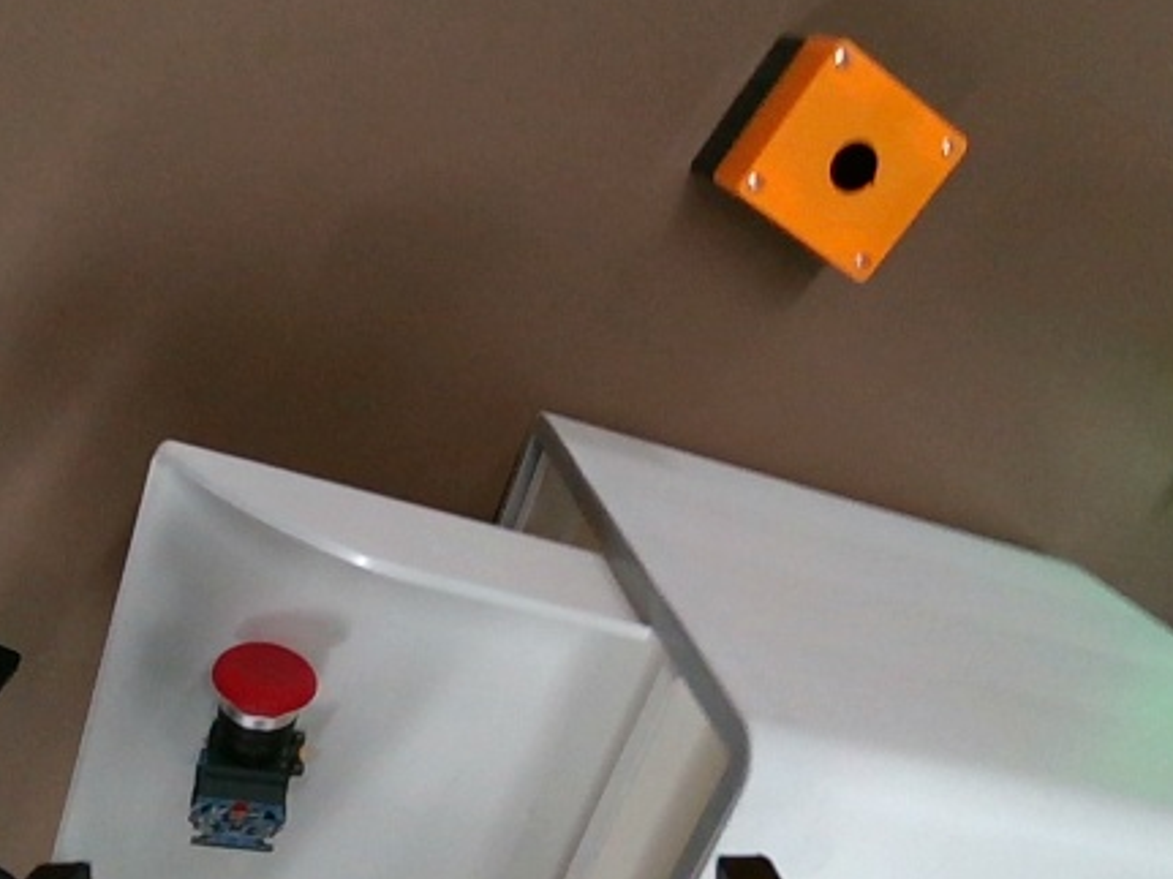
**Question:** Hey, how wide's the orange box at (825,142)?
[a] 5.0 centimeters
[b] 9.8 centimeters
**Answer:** [b] 9.8 centimeters

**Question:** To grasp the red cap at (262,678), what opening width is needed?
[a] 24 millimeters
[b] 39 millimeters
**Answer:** [b] 39 millimeters

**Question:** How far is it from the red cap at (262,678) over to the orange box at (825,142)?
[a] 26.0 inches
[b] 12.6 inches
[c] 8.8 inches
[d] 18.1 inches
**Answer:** [b] 12.6 inches

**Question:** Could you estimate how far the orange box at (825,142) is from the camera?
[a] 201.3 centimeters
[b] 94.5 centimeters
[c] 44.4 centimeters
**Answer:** [c] 44.4 centimeters

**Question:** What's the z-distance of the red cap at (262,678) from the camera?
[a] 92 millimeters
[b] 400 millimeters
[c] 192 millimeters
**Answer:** [b] 400 millimeters

